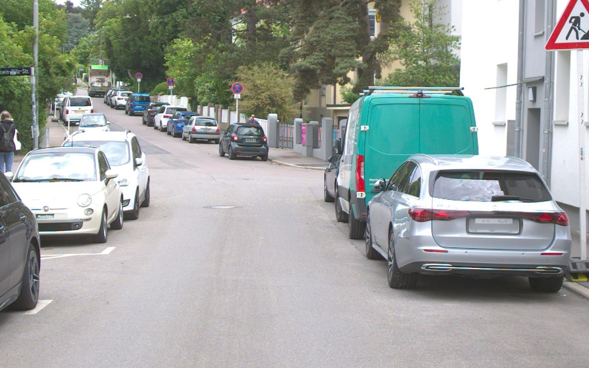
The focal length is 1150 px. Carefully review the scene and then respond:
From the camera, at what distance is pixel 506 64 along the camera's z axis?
25.1m

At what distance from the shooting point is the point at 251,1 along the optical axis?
6698 centimetres

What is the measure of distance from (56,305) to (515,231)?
4672 mm

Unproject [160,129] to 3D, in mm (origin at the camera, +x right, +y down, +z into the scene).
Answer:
(-8372, -3395, 72231)

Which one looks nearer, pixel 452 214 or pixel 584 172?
pixel 452 214

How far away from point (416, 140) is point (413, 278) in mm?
5580

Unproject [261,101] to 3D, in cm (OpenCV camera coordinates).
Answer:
(-184, -454, 6357)

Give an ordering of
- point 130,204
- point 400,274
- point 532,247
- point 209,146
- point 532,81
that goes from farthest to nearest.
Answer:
1. point 209,146
2. point 532,81
3. point 130,204
4. point 400,274
5. point 532,247

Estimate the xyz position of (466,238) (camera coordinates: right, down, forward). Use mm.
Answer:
(1743, 545, 11715)

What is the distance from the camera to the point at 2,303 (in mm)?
9510

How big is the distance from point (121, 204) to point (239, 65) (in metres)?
47.7

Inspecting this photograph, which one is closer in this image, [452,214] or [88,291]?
[452,214]

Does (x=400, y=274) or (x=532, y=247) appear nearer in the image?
(x=532, y=247)

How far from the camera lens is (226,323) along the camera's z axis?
33.0 feet

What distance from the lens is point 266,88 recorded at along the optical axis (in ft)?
213

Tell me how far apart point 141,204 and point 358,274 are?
8698 millimetres

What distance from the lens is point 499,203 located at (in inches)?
462

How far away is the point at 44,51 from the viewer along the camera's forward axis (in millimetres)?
48051

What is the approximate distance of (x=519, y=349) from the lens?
919 centimetres

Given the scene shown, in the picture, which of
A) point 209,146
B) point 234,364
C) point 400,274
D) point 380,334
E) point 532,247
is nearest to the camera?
point 234,364

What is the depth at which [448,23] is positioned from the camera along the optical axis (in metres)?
49.1

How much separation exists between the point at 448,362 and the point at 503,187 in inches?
144

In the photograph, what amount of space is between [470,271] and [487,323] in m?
1.28
